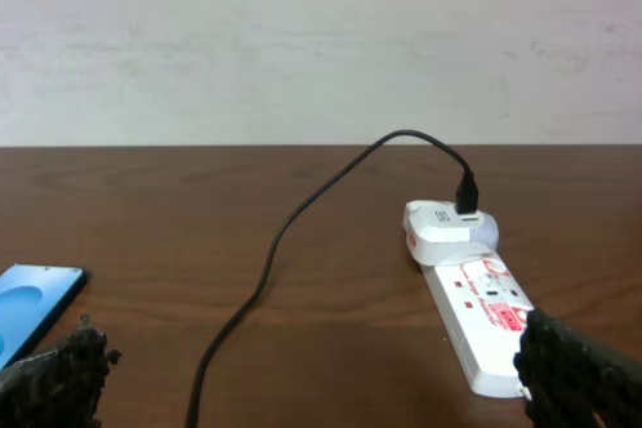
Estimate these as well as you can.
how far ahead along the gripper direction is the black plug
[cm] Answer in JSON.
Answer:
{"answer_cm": 23.7}
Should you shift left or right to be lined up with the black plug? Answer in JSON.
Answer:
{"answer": "right"}
